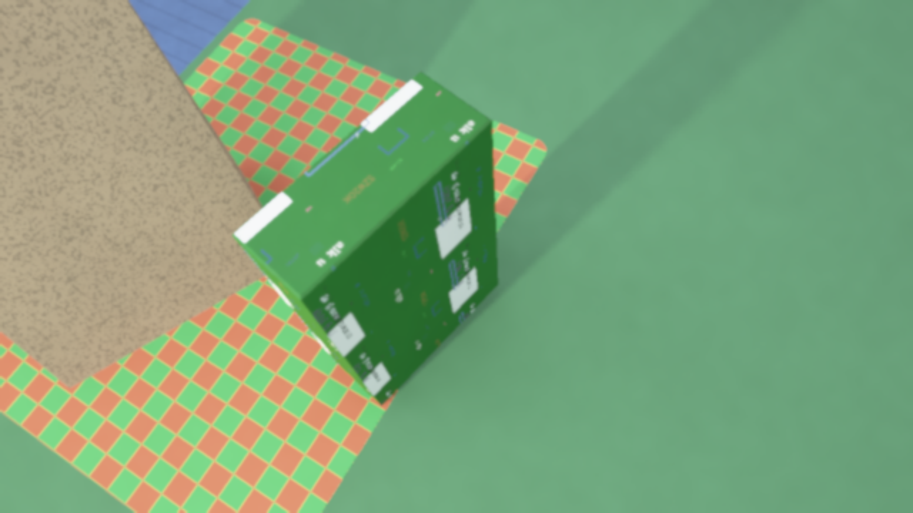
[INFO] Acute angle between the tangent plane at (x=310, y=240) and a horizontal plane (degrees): 0
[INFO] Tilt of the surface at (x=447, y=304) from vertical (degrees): 0
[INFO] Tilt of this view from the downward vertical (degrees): 26
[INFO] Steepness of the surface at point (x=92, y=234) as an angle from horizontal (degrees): 67
